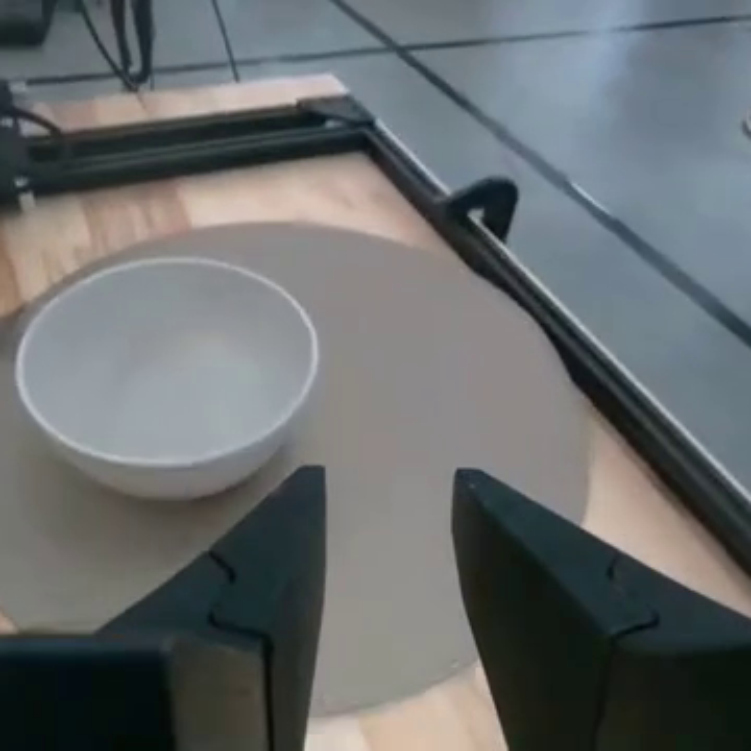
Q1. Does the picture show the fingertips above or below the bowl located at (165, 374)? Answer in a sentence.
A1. The fingertips appear below the bowl located at (165, 374) in the picture.

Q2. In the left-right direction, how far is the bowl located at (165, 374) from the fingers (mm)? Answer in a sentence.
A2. The lateral move that lines the hand up with the bowl located at (165, 374) is 110 mm to the left.

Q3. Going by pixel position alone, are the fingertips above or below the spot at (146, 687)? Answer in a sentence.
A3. In the picture, the fingertips are above the spot at (146, 687).

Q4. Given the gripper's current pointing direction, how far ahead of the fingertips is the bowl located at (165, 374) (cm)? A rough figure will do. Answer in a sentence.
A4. The approach-axis offset between the TCP and the bowl located at (165, 374) is 30 cm.

